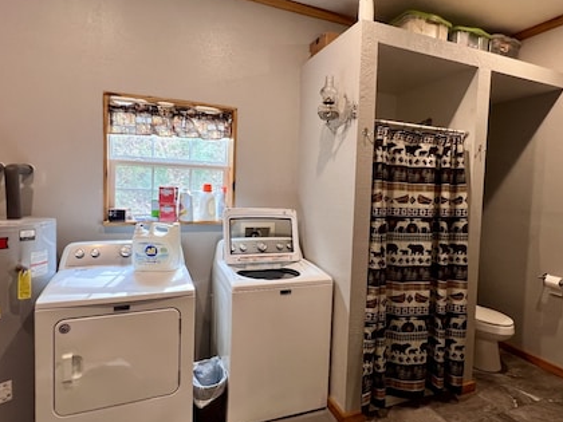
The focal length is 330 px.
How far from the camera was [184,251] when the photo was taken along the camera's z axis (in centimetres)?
247

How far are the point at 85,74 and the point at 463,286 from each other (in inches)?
109

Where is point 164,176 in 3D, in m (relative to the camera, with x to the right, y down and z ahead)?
(-0.84, -0.26, 2.47)

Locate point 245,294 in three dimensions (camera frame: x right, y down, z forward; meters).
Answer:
(-0.19, 0.47, 1.90)

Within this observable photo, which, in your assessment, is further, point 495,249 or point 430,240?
point 495,249

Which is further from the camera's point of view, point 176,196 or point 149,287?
point 176,196

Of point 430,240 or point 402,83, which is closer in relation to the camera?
point 430,240

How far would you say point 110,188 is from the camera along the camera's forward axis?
2333 millimetres

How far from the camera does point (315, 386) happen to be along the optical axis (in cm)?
212

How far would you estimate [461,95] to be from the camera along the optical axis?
2.24 meters

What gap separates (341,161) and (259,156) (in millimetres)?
775

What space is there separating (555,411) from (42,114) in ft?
12.4

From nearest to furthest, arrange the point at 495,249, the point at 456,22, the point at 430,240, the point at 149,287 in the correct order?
the point at 149,287, the point at 430,240, the point at 456,22, the point at 495,249

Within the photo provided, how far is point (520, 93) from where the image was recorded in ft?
8.67

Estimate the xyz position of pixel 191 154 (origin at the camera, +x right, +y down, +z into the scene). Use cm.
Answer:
(-66, -42, 251)

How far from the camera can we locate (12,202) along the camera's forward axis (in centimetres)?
193

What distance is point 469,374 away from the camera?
91.7 inches

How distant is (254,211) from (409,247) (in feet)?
3.54

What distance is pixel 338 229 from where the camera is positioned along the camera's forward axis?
207cm

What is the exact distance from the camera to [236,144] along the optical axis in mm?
2515

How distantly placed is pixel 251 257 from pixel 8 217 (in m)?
1.40

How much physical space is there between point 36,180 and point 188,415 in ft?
5.49

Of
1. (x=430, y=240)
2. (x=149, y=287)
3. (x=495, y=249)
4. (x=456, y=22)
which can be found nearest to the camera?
(x=149, y=287)
